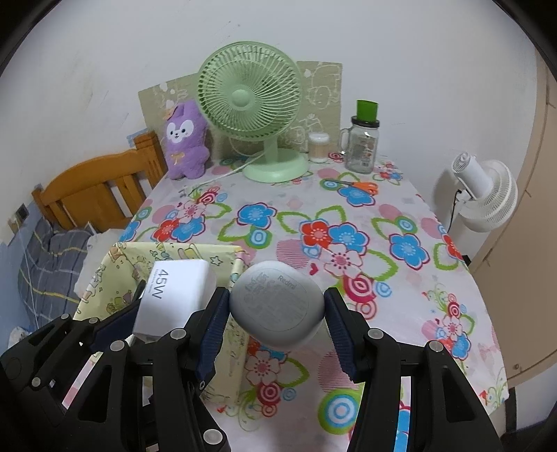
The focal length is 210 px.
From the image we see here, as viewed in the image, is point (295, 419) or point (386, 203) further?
point (386, 203)

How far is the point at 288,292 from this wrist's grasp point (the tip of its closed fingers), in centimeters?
2.2

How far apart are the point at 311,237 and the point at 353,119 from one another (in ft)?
1.042

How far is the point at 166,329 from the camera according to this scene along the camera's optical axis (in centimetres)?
10.4

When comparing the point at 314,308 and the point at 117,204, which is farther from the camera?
the point at 117,204

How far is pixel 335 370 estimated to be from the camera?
0.680 ft

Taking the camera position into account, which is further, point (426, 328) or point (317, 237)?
point (317, 237)

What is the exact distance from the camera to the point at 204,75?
0.308 m

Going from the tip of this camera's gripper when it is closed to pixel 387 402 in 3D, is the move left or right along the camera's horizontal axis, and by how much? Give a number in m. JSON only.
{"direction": "right", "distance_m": 0.031}

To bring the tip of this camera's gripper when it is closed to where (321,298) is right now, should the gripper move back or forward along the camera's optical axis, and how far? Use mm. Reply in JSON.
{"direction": "back", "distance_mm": 21}

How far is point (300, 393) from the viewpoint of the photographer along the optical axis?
0.191m

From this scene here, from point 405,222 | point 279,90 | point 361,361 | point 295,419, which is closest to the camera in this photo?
point 361,361

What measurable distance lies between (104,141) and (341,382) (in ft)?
3.044

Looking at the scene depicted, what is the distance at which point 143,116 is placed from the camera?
0.501 m

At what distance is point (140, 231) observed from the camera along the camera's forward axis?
1.339 feet

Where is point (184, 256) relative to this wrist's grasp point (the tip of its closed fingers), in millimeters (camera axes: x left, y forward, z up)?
(109, 104, 16)

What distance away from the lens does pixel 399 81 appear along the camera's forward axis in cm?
42.6

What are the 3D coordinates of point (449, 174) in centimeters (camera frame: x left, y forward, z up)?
(-69.6, 62.4, 25.8)

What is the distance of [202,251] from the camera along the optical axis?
0.746 feet

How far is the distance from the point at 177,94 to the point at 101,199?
55.0 centimetres

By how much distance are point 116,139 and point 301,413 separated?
0.874m

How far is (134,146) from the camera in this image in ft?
1.854

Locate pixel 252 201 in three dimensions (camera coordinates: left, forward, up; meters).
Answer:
(0.050, 0.447, 0.076)

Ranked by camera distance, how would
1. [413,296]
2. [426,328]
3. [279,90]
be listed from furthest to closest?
1. [279,90]
2. [413,296]
3. [426,328]

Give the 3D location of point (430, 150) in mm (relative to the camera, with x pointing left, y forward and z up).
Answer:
(-550, 571, 314)

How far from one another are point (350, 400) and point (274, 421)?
8.7cm

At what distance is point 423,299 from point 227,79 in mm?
491
